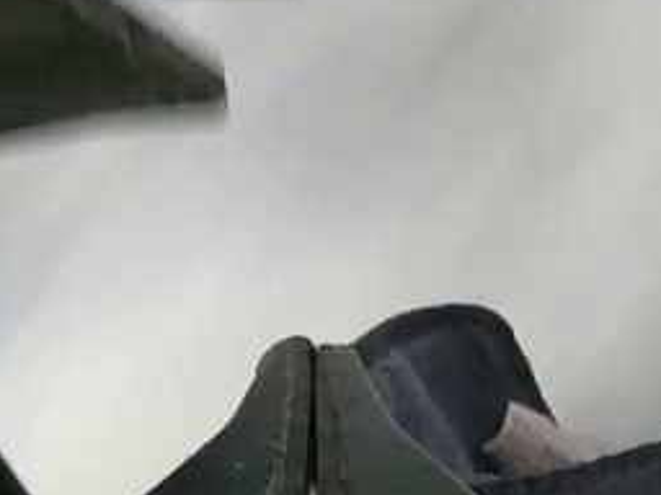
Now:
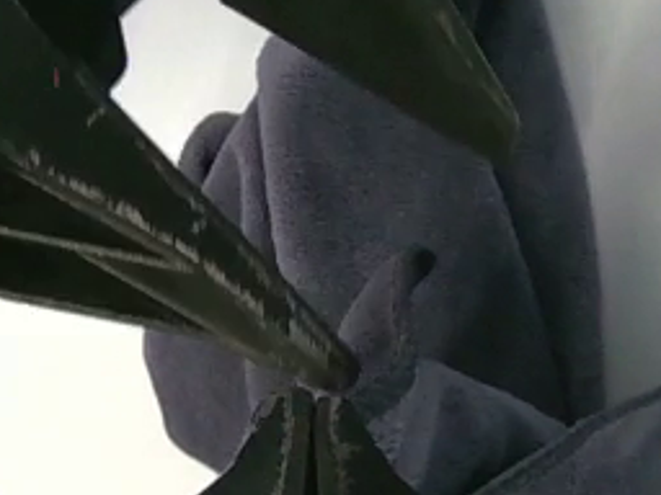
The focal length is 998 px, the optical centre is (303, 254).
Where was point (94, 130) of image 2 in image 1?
moved
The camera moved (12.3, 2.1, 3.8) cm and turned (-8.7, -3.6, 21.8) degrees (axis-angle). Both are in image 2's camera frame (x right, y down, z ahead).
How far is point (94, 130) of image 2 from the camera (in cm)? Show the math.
In image 1: it moved, so can't triangulate
Depth by eye ≈ 15.9 cm
